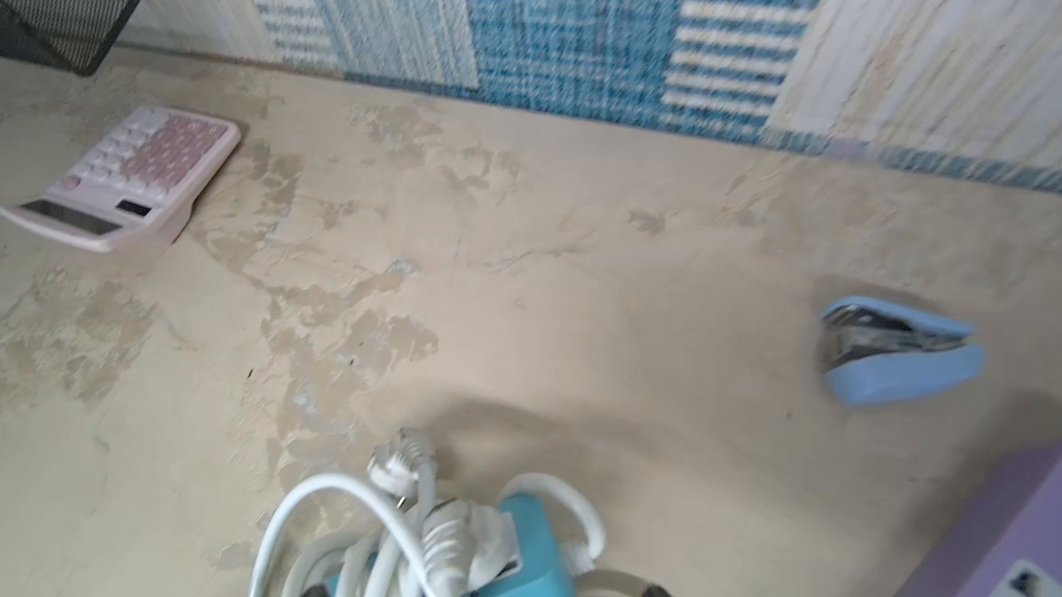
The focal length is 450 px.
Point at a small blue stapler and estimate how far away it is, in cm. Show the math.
Location: (899, 354)
Edge pixels: (899, 304), (907, 399)
Apparent size = sqrt((907 - 899)^2 + (399 - 304)^2) = 95 px
Physical size: about 4.3 cm
Depth = focal length * physical size / apparent size = 450 * 4.3 / 95 = 20.4 cm
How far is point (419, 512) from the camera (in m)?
0.18
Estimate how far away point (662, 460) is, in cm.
23.6
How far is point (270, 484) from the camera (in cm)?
26.9
